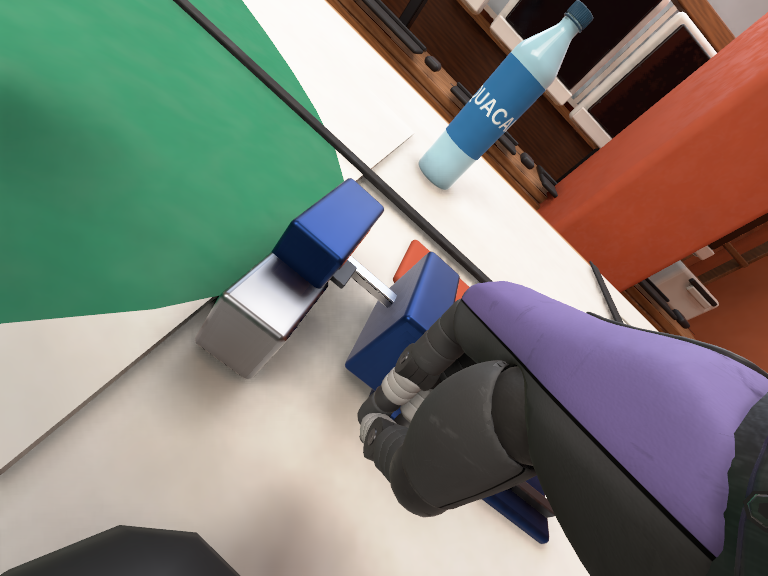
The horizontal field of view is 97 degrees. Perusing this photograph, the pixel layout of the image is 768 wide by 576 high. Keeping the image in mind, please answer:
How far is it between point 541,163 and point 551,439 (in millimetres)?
3271

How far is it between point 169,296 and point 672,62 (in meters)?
2.348

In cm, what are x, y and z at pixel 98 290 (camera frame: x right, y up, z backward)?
(-14.5, -0.1, -17.2)

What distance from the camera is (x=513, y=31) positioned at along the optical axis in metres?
1.730

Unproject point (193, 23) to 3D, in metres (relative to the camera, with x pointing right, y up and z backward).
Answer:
(-0.217, 0.301, -0.385)

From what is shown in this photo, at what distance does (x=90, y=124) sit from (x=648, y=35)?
3237mm

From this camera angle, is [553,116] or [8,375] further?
[553,116]

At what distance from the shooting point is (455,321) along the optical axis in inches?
4.72

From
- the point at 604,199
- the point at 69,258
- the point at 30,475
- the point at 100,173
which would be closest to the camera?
the point at 30,475

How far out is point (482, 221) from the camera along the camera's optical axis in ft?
2.158

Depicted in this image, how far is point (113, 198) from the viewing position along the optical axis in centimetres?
20.5

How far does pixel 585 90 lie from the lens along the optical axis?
2504 mm

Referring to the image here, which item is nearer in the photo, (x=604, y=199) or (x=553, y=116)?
(x=604, y=199)

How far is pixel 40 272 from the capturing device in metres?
0.161

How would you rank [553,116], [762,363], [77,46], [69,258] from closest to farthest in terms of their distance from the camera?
[69,258]
[77,46]
[762,363]
[553,116]

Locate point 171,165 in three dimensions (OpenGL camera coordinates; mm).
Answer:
(-155, 90, -247)

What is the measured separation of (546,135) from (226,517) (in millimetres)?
3228

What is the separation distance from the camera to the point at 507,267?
0.595 metres

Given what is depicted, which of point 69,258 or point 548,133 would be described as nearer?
point 69,258

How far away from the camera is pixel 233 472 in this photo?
0.170 metres

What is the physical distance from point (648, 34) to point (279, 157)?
309.9 cm

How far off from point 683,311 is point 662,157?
159.1 cm

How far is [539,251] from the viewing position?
797 millimetres
